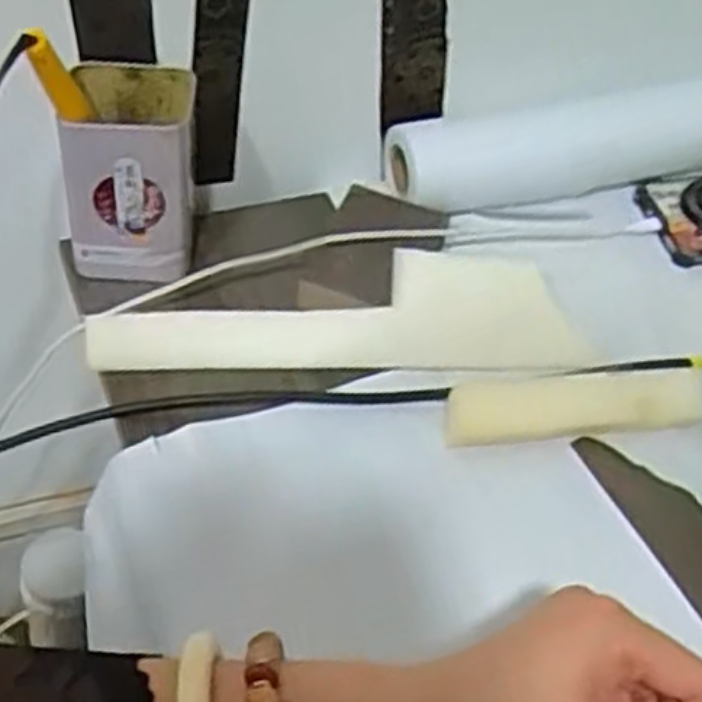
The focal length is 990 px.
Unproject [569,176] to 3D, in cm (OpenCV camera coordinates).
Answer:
(14.7, -11.8, 69.5)

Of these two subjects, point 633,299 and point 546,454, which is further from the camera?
point 633,299

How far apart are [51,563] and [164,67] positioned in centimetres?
46.6

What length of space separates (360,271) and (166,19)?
0.186 metres

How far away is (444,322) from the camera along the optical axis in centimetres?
58.4

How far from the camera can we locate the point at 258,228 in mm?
681

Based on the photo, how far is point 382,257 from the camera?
2.041ft

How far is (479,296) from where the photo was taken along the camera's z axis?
0.589 m

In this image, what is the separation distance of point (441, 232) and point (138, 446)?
23.9 cm

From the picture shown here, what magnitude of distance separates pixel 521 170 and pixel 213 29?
8.91 inches

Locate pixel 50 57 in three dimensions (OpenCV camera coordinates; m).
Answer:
(-0.150, -0.146, 0.493)

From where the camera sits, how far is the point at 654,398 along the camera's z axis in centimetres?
57.8

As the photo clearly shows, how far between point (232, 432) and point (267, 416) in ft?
0.074

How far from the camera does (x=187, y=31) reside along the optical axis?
1.904ft

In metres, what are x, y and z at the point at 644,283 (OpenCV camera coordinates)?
(0.189, -0.043, 0.660)

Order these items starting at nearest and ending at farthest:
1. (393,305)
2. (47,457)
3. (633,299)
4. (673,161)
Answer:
(393,305), (633,299), (673,161), (47,457)

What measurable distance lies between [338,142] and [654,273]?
22.5 cm

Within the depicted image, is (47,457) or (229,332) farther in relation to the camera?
(47,457)

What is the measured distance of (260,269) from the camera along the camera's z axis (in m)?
0.612

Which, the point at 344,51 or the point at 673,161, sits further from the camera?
the point at 673,161

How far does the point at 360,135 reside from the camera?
66.8 centimetres

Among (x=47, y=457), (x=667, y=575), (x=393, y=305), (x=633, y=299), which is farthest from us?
(x=47, y=457)

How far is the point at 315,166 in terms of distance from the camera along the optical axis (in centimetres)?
67.5
